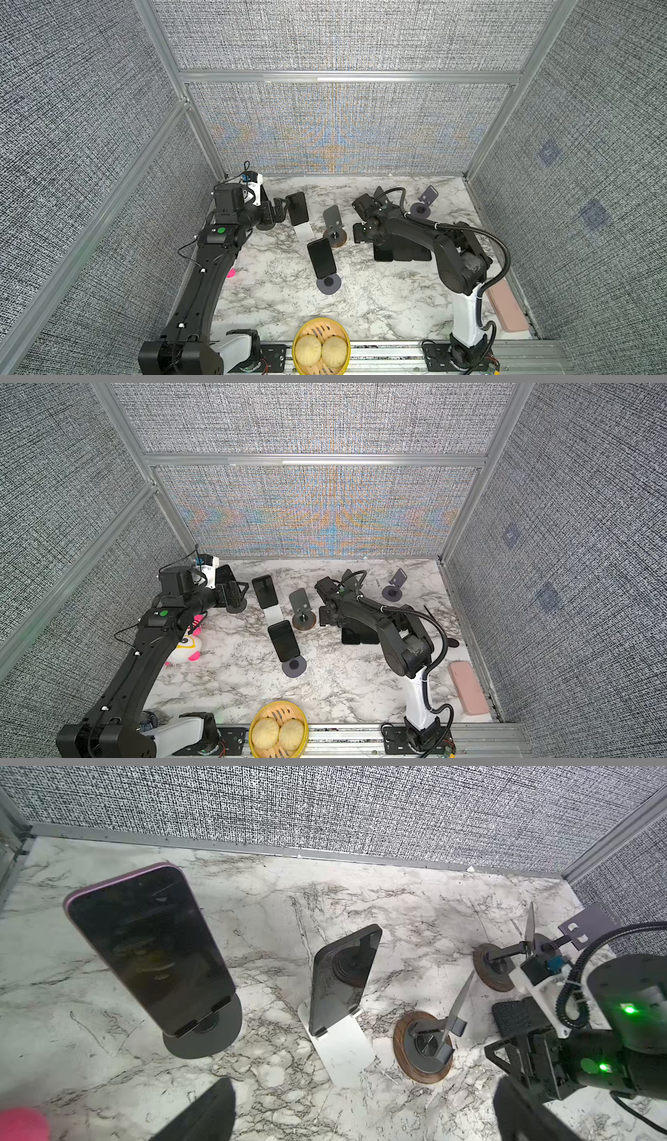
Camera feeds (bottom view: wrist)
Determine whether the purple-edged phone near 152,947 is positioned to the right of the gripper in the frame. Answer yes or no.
no

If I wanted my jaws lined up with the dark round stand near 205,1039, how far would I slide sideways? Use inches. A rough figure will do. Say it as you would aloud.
left seven inches

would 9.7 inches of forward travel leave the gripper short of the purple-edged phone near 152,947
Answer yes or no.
no

